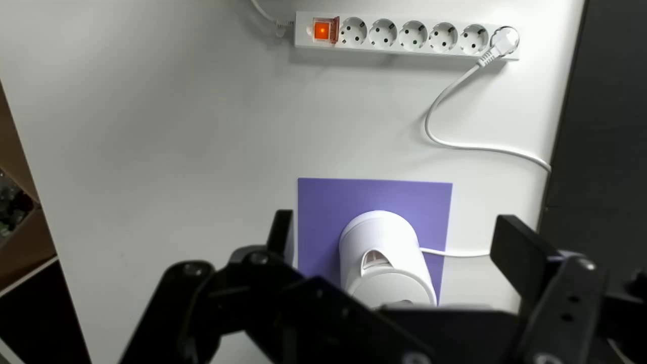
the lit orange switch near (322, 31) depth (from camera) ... 53 centimetres.
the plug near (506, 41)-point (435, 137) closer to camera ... The plug near (506, 41).
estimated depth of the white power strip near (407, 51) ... 53 centimetres.
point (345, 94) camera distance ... 58 centimetres.
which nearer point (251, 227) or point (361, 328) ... Point (361, 328).
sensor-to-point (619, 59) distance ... 54 centimetres.
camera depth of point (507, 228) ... 15 centimetres.
